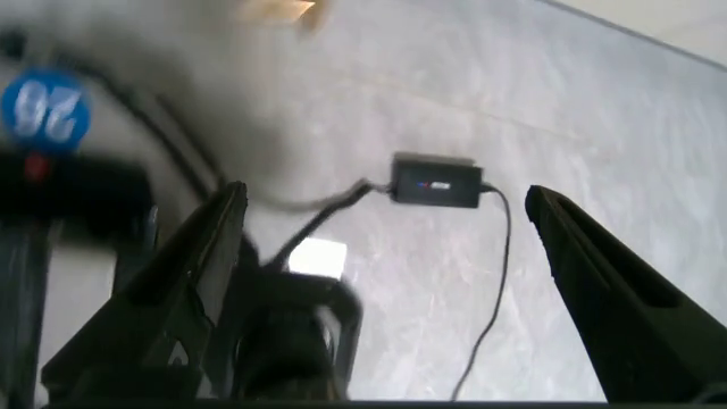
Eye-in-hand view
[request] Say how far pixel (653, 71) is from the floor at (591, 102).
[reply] 196 millimetres
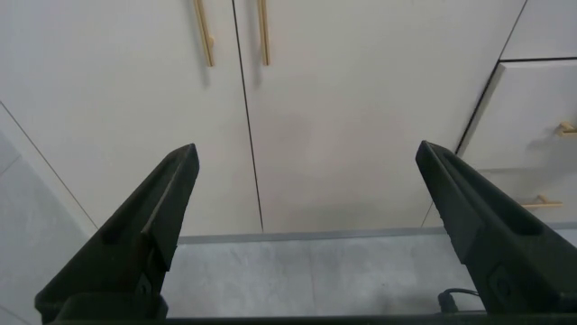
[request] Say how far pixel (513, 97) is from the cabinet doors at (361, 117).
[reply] 248 millimetres
